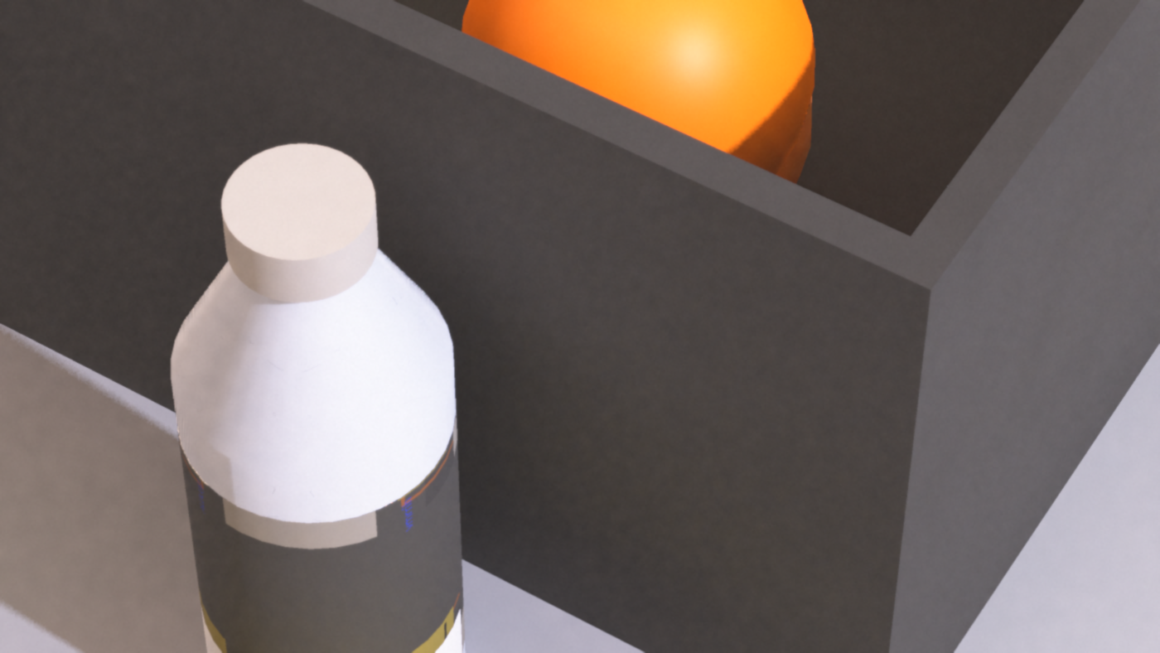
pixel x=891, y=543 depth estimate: 78.5 centimeters
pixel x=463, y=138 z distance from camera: 76.9 centimeters
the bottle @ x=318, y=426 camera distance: 75.5 centimeters
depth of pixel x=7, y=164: 87.6 centimeters
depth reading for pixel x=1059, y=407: 86.0 centimeters
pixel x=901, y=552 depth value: 78.6 centimeters
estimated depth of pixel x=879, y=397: 75.2 centimeters
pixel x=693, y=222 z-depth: 74.5 centimeters
